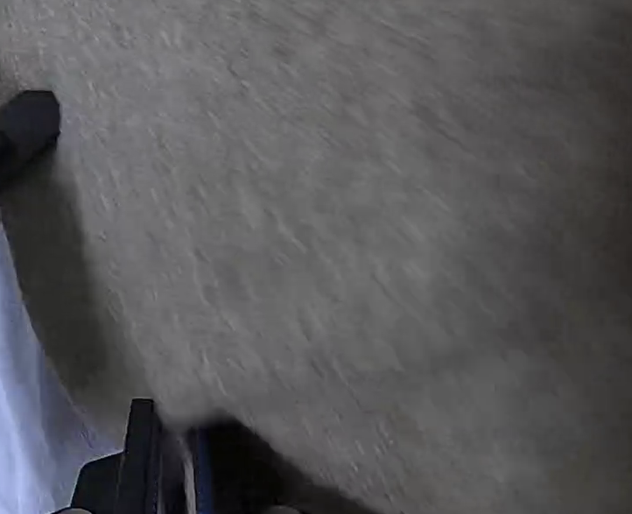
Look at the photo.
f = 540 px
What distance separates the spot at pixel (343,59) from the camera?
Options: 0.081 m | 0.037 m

0.081 m

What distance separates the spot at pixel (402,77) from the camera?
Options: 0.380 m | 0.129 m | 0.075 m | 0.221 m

0.075 m

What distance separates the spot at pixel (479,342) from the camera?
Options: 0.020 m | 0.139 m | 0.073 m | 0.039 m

0.073 m

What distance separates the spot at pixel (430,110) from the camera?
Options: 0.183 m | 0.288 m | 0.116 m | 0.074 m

0.074 m

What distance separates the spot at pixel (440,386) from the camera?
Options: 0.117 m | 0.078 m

0.078 m

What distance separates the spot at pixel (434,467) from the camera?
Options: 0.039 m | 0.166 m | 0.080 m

0.080 m

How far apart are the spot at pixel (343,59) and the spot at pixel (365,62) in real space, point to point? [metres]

0.004 m

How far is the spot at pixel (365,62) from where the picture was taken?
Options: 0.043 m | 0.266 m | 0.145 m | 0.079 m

0.079 m

